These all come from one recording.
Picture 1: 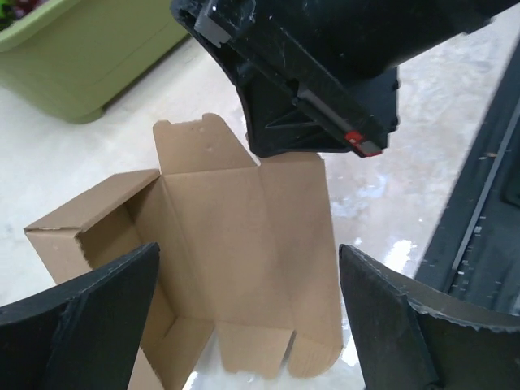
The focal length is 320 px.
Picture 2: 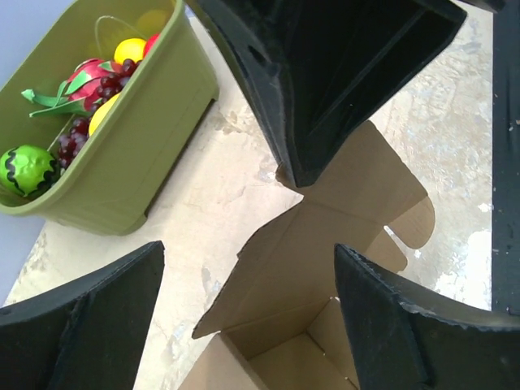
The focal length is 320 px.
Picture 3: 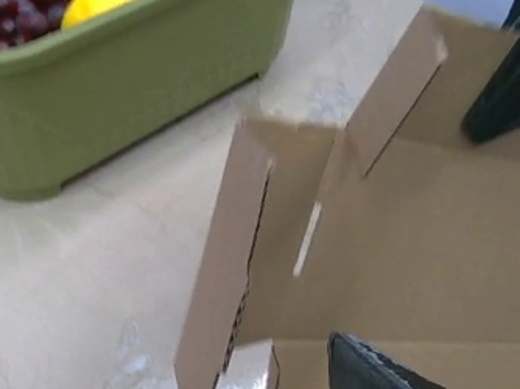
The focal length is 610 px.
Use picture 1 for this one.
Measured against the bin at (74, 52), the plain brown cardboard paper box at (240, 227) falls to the right in the image.
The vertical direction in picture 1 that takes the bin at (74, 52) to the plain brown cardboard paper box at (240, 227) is down.
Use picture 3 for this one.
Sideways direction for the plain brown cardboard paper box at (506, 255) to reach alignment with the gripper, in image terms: left.
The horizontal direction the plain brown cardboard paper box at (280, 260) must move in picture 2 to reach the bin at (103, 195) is left.
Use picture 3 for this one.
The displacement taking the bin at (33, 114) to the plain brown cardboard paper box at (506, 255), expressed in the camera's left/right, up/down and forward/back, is 252 mm right, 96 mm down and 151 mm back.
